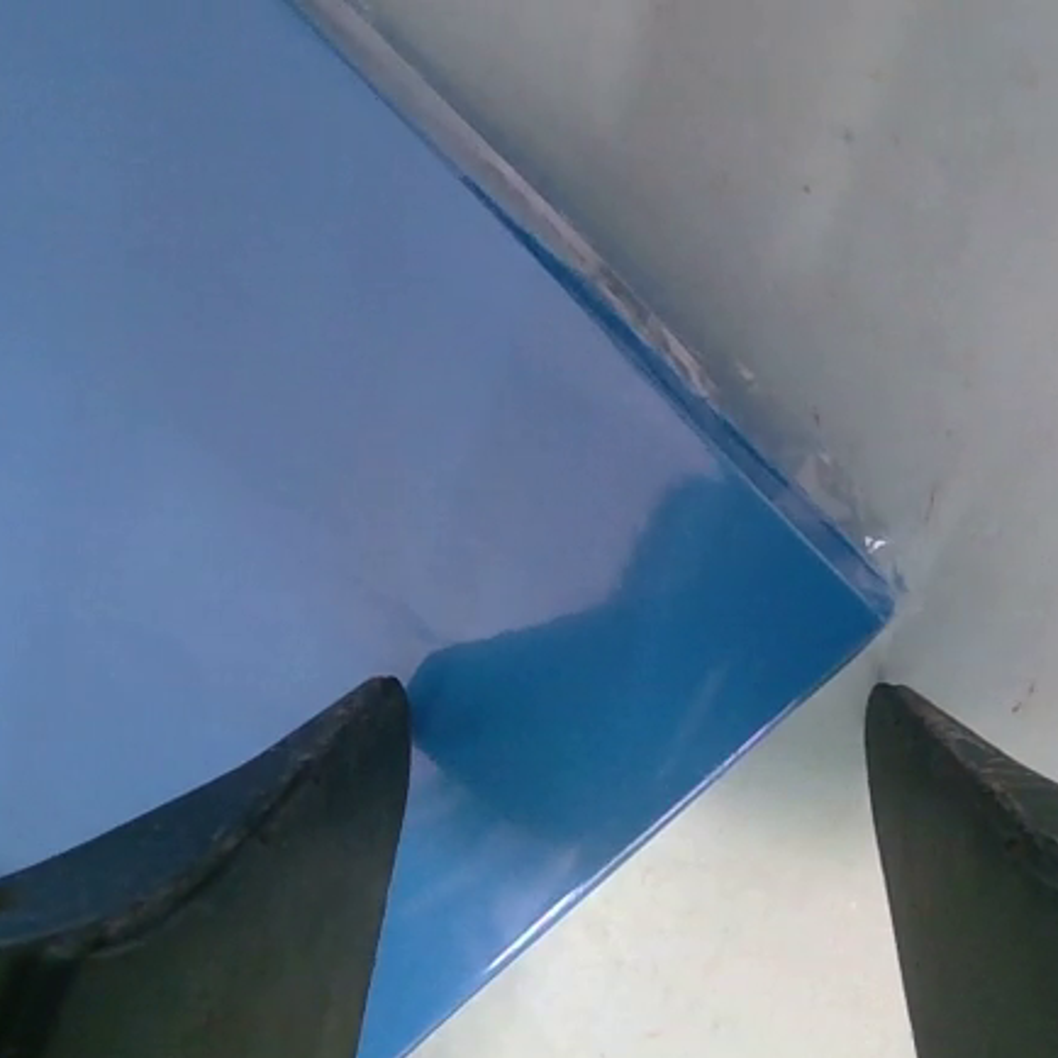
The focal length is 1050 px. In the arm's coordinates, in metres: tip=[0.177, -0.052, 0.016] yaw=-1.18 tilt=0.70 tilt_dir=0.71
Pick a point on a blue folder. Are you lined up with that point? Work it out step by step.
Blue folder: pixel (145, 432)
Spot straight below the gripper: (645, 713)
Offset right in the image ~ -0.081 m
Offset up in the image ~ 0.039 m
Image right, in the arm's axes = (cos(yaw), sin(yaw)) = (cos(-1.18), sin(-1.18)) = (0.381, -0.925)
Image up, in the arm's axes = (-sin(yaw), cos(yaw)) = (0.925, 0.381)
Move = offset right * image right + offset up * image up = -0.081 * (0.381, -0.925) + 0.039 * (0.925, 0.381) = (0.005, 0.090) m
Target = tip + move = (0.177, -0.052) + (0.005, 0.090) = (0.182, 0.038) m
Distance to move = sqrt(0.005**2 + 0.090**2) = 0.090 m
Lined up (within 0.02 m)? 0.090 >= 0.02, so no
